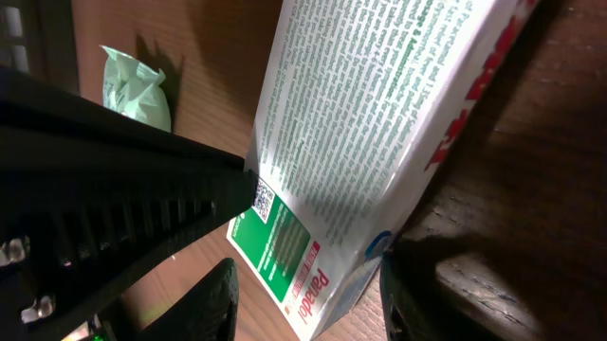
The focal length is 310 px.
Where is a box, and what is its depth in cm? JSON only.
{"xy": [382, 65], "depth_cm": 6.3}
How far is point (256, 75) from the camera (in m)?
0.129
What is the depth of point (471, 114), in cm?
7.4
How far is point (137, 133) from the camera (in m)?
0.089
